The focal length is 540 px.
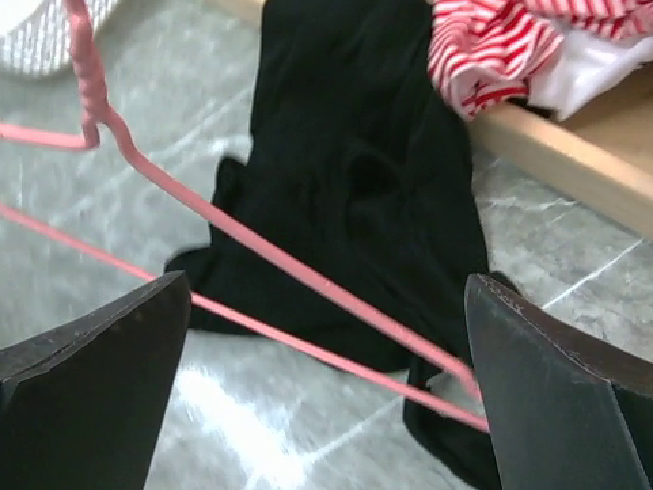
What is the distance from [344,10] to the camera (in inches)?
15.43

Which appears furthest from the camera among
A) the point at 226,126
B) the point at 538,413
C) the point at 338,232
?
the point at 226,126

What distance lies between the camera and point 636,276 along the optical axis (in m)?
0.353

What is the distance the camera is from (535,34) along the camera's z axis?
12.80 inches

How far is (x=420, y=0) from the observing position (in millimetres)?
388

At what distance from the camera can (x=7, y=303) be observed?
458 millimetres

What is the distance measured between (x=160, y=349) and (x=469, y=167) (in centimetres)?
28.2

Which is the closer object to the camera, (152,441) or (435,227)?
(152,441)

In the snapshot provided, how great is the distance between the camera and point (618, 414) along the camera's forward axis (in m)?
0.066

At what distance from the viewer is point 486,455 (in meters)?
0.328

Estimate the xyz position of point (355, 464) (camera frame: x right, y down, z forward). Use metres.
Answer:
(0.019, 0.145, 0.359)

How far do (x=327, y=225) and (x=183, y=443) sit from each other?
18.8 cm

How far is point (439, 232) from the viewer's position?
373mm

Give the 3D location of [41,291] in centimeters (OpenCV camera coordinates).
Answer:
(-23.9, 3.8, 45.5)

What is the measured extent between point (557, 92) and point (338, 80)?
0.519 ft

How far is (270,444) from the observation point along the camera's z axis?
375 millimetres

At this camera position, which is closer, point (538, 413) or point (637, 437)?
point (637, 437)

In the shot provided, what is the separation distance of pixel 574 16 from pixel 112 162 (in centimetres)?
38.9

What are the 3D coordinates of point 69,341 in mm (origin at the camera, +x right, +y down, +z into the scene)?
(-45, 17, 95)

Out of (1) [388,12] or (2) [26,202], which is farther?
(2) [26,202]

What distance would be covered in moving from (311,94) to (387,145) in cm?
8.0

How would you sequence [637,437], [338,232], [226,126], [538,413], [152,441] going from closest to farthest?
[637,437] < [538,413] < [152,441] < [338,232] < [226,126]

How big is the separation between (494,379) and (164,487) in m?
0.332
